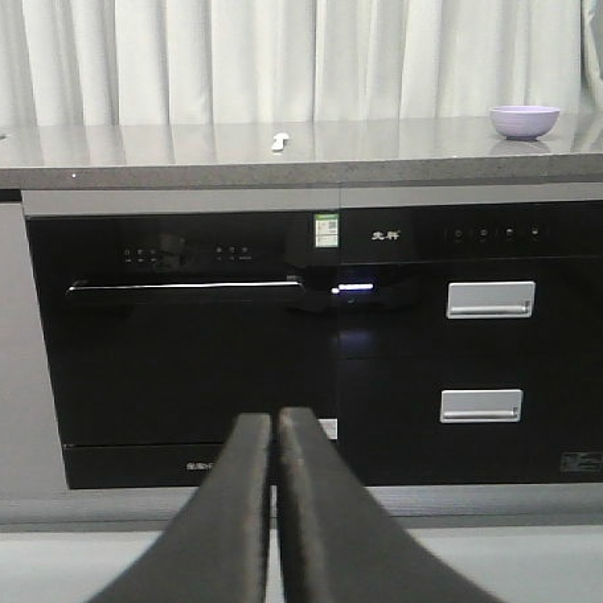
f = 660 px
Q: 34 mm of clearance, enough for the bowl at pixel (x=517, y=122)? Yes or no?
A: no
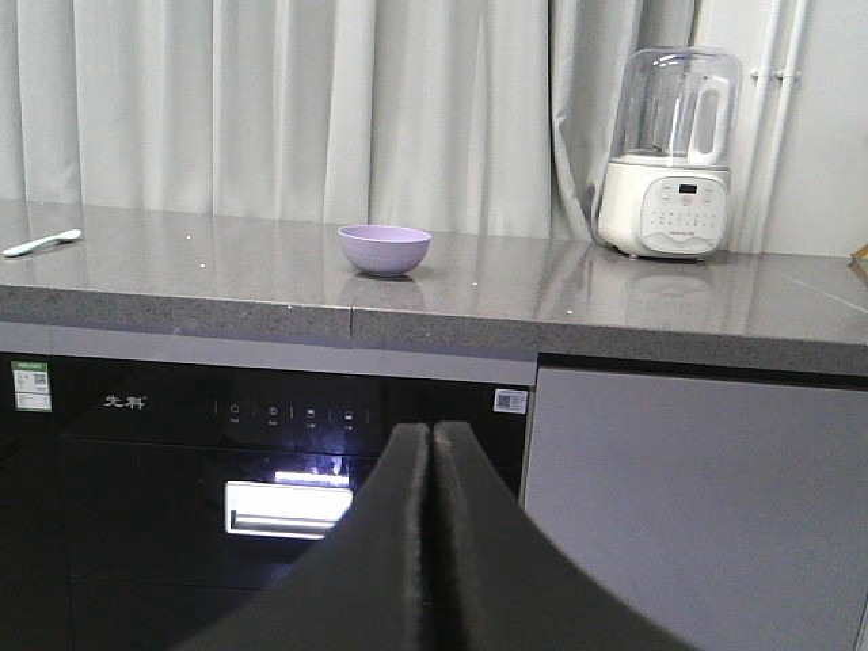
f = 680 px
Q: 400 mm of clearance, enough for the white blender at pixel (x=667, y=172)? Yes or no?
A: yes
